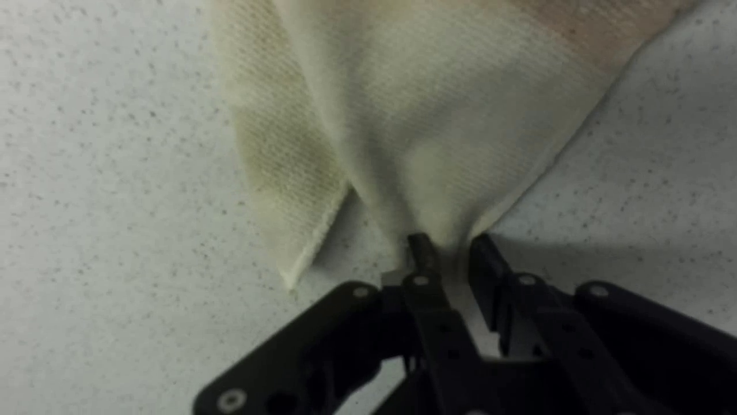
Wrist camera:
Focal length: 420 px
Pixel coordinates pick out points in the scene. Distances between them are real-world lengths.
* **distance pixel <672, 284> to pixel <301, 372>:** 16 cm
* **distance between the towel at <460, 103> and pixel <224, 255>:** 12 cm
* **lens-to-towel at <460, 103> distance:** 14 cm
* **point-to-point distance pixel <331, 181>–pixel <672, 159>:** 12 cm
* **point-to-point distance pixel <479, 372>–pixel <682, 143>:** 12 cm
